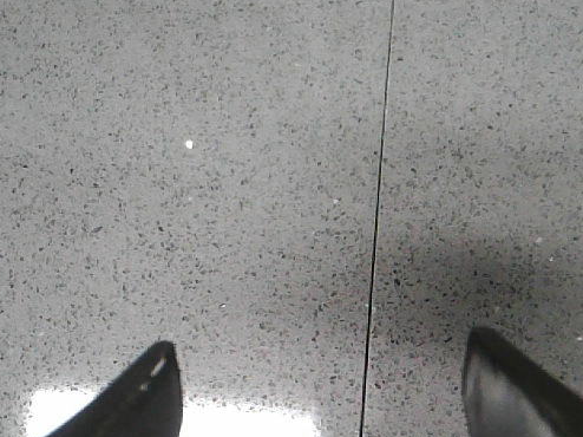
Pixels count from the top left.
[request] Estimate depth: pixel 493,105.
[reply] ~32.6 cm
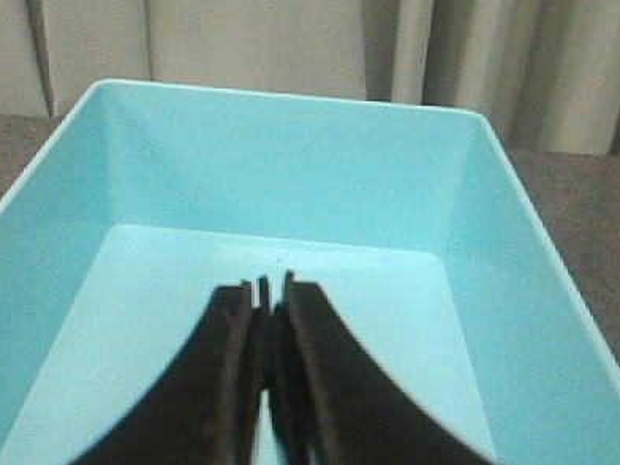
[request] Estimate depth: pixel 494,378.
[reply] ~39.3 cm
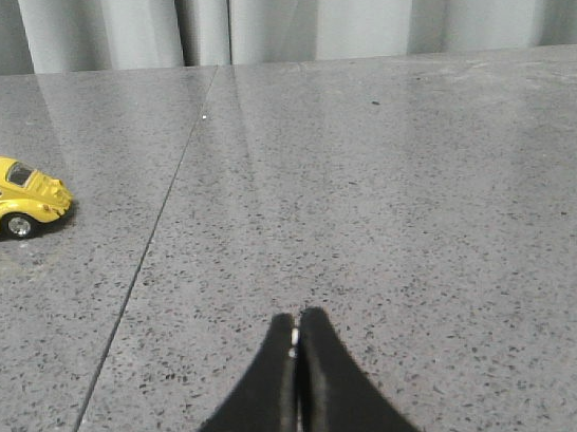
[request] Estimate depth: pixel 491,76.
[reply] ~55.3 cm
